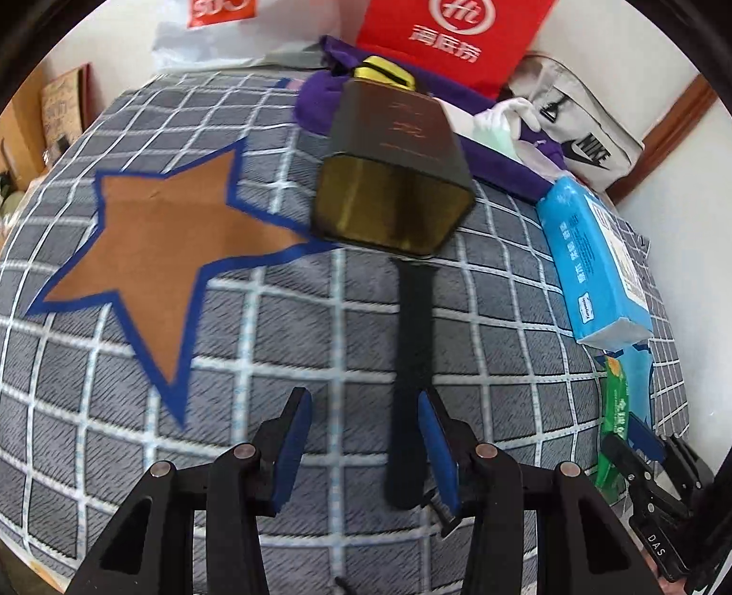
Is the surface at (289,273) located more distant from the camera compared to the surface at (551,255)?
No.
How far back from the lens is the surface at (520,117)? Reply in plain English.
By my estimate, the surface at (520,117) is 30.6 cm from the camera.
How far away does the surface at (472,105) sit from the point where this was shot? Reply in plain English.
The estimated depth of the surface at (472,105) from the camera is 34.4 cm.
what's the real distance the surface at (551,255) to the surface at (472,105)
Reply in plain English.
The distance separating the surface at (551,255) and the surface at (472,105) is roughly 26.4 cm.
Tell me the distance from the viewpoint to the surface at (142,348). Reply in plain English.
The depth at the surface at (142,348) is 10.8 cm.
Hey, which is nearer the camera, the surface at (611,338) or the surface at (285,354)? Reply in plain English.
Of the surface at (611,338) and the surface at (285,354), the lower depth value goes to the surface at (285,354).
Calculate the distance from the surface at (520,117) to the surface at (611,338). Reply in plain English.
A string stretched from the surface at (520,117) to the surface at (611,338) would measure 30.8 cm.
